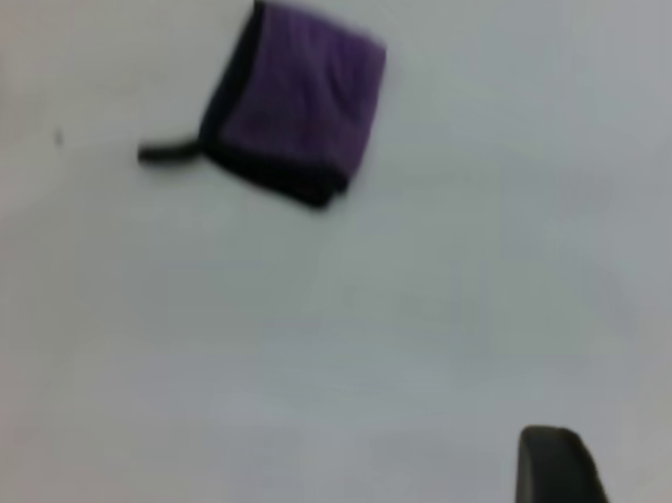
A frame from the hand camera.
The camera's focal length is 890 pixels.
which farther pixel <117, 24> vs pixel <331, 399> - pixel <117, 24>
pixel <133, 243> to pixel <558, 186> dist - 25 centimeters
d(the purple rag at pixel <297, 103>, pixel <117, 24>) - 14 centimeters
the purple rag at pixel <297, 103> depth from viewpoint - 56 centimeters
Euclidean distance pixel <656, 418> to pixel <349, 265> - 19 centimeters
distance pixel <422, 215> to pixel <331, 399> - 12 centimeters
